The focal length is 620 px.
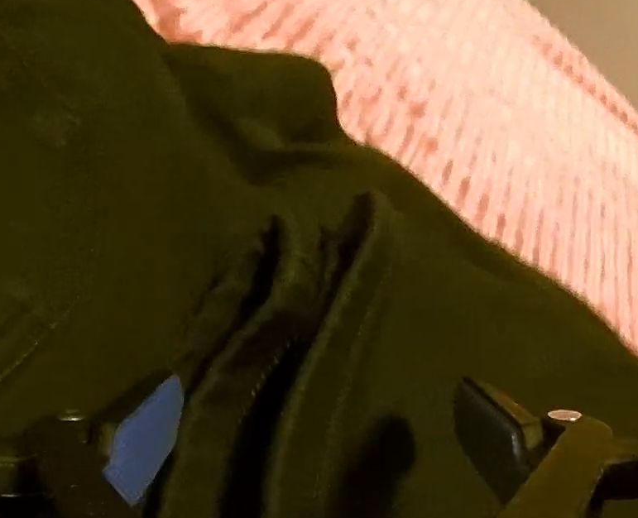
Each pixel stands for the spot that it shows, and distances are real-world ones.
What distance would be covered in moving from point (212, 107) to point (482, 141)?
18.8 centimetres

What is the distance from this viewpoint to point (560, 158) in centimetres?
39.6

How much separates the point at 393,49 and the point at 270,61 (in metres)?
0.140

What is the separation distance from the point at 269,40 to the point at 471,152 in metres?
0.126

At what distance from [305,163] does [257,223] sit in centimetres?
4.5

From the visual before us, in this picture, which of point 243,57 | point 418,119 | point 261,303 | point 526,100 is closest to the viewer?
point 261,303

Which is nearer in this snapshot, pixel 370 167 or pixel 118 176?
pixel 118 176

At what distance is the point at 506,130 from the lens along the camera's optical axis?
37.5cm

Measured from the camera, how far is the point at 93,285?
15.1cm

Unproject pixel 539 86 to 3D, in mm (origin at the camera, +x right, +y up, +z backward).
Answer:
(173, 134, -451)

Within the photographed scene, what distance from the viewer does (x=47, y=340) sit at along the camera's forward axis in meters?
0.137

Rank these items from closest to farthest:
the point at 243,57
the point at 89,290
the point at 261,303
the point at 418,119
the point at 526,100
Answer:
the point at 89,290 < the point at 261,303 < the point at 243,57 < the point at 418,119 < the point at 526,100

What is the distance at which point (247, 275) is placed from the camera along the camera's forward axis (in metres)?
0.185

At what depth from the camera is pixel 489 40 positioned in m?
0.452

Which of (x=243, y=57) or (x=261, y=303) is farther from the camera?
(x=243, y=57)

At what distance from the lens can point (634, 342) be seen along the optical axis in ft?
1.062

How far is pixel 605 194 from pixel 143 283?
0.352 metres

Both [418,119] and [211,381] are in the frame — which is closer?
[211,381]

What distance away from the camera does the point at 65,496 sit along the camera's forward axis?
74mm

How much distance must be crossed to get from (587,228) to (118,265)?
11.85 inches

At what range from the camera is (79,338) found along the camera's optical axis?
143 millimetres

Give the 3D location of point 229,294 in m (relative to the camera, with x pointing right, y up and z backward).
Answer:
(-0.026, -0.010, -0.178)

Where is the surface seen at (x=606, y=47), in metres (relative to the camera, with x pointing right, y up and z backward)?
(0.919, 0.666, -1.750)
